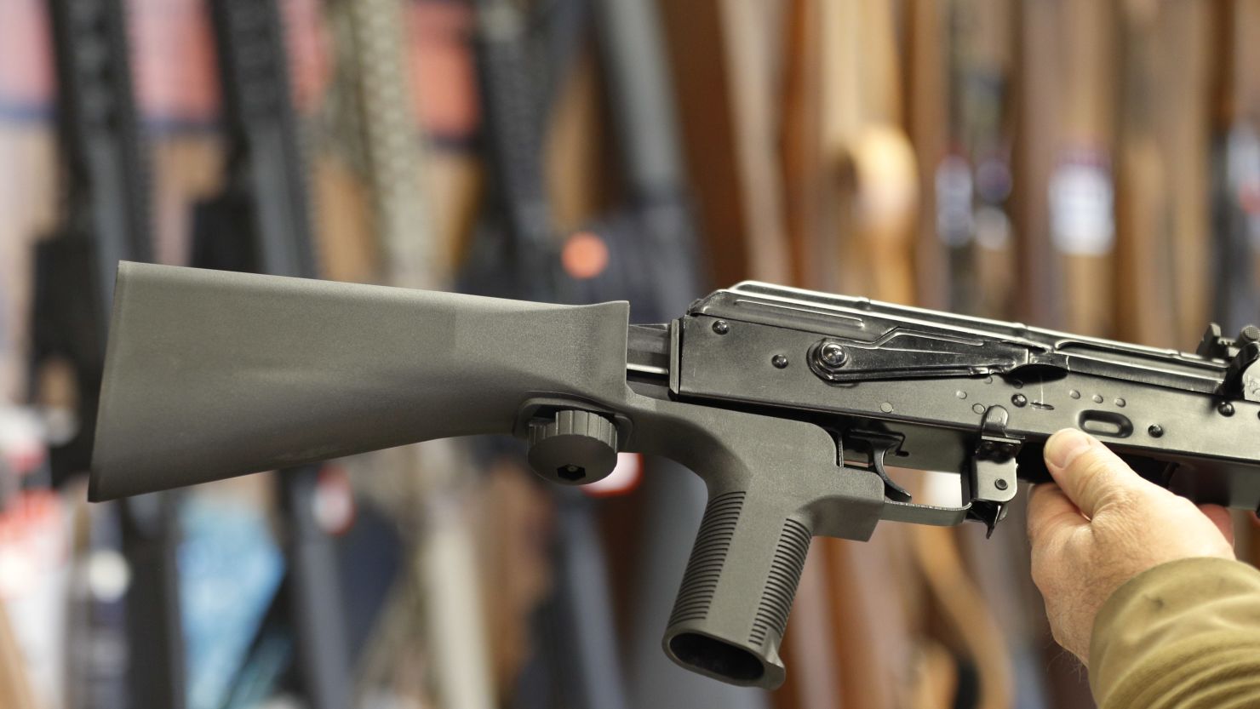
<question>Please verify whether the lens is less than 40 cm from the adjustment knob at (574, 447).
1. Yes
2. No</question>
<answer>2</answer>
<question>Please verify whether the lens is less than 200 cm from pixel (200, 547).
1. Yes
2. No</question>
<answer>1</answer>
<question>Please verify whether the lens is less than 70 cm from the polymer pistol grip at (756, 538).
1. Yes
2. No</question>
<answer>2</answer>
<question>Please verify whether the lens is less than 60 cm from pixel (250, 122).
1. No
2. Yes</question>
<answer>1</answer>
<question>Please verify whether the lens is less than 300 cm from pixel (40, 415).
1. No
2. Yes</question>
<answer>2</answer>
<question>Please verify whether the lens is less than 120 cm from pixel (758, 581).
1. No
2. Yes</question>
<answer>2</answer>
